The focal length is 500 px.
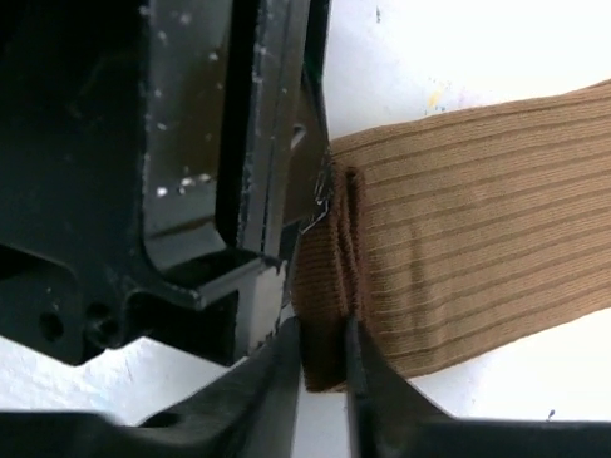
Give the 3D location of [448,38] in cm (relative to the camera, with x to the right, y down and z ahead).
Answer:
(4.5, -6.0, 15.3)

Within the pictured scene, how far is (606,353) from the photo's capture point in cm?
16.7

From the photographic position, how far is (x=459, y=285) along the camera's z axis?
153 mm

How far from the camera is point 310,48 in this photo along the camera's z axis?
101 millimetres

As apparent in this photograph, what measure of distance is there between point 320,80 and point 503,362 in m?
0.11

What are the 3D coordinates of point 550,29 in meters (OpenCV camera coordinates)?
(0.079, -0.065, 0.157)

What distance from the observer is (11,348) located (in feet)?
0.48

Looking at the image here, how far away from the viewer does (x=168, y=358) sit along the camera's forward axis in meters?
0.15

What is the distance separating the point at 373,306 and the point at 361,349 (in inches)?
2.00

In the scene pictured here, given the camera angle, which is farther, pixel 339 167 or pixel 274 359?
pixel 339 167

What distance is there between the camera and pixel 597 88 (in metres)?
0.16

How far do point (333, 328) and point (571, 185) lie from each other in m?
0.09

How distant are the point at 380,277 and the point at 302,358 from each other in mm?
35

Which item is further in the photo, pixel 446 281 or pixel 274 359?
pixel 446 281

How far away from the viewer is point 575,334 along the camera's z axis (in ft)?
0.54

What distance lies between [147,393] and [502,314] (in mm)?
114

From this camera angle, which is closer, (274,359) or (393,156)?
(274,359)

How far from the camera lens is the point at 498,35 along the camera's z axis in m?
0.15

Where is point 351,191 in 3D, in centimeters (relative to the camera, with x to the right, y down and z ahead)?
(1.4, -1.1, 14.7)

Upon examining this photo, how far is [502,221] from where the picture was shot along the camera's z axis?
0.504 ft

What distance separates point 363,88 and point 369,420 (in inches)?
5.01
